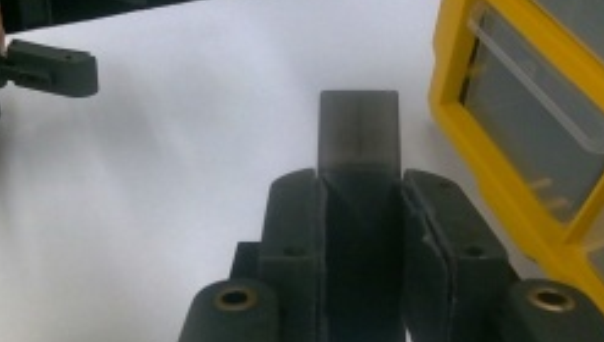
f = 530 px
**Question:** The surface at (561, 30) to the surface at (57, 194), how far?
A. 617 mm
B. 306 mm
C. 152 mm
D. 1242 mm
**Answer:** B.

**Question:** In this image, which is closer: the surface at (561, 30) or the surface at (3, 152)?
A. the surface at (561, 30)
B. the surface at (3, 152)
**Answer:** A.

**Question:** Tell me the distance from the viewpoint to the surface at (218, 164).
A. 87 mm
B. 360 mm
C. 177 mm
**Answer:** B.

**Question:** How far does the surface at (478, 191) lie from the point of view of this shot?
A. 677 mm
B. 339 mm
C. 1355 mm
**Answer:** B.

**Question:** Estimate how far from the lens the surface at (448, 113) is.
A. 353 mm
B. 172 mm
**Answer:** A.

